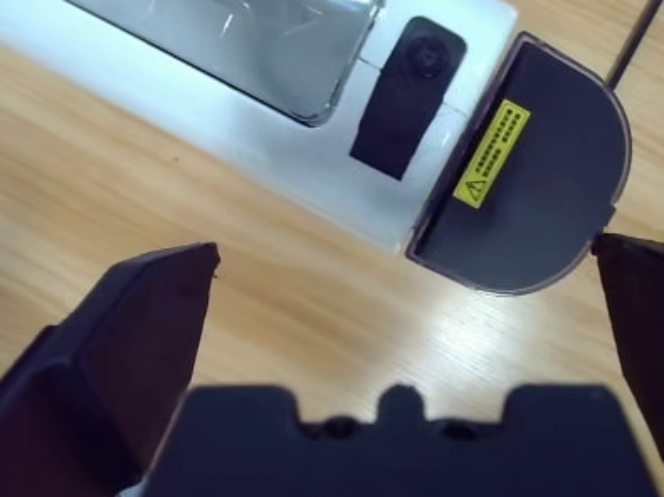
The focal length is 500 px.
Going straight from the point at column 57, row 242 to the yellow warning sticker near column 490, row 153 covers 36 cm.
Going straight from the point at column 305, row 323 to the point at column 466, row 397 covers 14 cm.
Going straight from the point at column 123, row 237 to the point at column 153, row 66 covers 26 cm.
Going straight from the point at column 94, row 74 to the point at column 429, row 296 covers 26 cm.
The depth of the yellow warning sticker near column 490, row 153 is 21 cm.
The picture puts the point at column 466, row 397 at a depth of 38 cm.
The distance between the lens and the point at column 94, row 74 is 19 cm.
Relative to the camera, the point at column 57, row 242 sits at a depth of 43 cm.
